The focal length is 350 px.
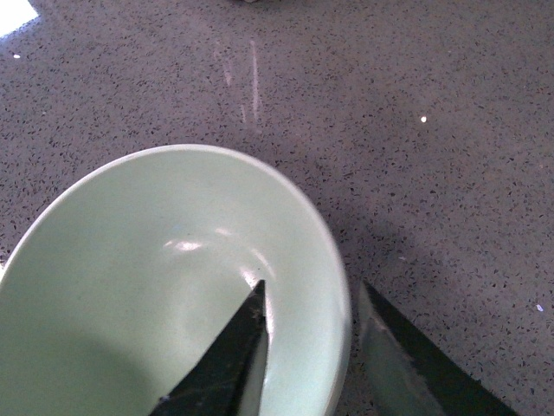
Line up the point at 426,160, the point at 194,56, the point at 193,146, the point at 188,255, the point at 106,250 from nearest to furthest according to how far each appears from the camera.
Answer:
the point at 193,146
the point at 106,250
the point at 188,255
the point at 426,160
the point at 194,56

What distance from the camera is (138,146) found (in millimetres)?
243

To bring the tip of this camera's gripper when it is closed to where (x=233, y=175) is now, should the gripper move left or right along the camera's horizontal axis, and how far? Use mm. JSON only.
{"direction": "left", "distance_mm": 27}

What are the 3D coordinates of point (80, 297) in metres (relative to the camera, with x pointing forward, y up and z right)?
(0.160, -0.040, -0.093)

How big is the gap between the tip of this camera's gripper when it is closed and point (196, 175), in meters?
0.083

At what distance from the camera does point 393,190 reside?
0.220 m

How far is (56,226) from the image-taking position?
0.148 metres

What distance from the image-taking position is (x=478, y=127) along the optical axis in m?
0.236

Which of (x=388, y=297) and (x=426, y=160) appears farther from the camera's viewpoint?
(x=426, y=160)

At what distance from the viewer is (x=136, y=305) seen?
17.7 cm

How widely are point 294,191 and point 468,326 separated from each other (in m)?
0.131

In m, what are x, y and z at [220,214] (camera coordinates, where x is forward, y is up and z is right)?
(0.177, -0.001, -0.029)

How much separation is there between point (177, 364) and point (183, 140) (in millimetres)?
146

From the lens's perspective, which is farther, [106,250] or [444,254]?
[444,254]

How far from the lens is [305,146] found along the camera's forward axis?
23.7cm

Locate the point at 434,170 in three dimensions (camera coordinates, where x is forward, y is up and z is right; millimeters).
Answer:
(225, 27, 103)

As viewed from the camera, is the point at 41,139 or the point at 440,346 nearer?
the point at 440,346

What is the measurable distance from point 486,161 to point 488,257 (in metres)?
0.066

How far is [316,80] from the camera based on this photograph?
0.259 meters

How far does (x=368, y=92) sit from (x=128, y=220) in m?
0.187

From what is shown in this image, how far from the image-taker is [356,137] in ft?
0.778

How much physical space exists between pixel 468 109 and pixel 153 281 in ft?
0.776

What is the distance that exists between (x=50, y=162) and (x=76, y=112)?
0.145ft

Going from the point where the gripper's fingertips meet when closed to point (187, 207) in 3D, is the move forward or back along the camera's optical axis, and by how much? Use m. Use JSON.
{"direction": "forward", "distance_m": 0.074}

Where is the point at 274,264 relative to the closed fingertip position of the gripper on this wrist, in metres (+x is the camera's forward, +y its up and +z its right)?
(0.076, -0.004, -0.009)

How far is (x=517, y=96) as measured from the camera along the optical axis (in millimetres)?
244

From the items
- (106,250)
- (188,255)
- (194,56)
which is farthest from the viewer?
(194,56)
